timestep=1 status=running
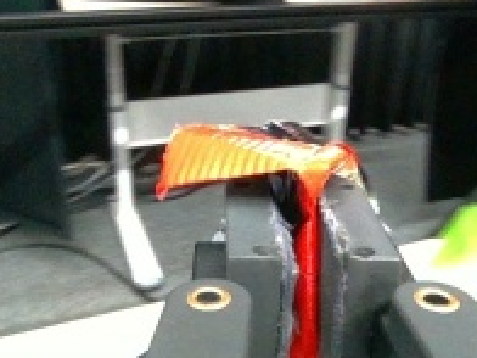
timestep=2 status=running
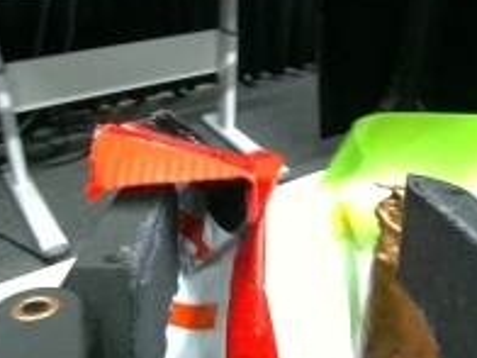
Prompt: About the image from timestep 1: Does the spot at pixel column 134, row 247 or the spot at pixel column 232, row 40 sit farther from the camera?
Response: The spot at pixel column 232, row 40.

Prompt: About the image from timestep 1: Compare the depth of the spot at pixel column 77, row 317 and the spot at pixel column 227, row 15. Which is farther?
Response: The spot at pixel column 77, row 317.

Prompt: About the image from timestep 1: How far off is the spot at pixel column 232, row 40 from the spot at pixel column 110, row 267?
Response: 86 cm.

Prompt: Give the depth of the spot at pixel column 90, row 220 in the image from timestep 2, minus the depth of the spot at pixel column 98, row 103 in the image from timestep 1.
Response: -31 cm.

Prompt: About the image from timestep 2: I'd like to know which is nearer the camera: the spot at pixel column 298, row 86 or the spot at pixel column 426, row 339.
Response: The spot at pixel column 426, row 339.

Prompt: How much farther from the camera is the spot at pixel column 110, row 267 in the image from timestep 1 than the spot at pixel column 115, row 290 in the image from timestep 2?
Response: 145 cm.

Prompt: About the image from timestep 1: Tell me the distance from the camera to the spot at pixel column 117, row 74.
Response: 149 cm.

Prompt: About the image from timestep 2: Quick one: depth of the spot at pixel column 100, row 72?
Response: 163 cm.

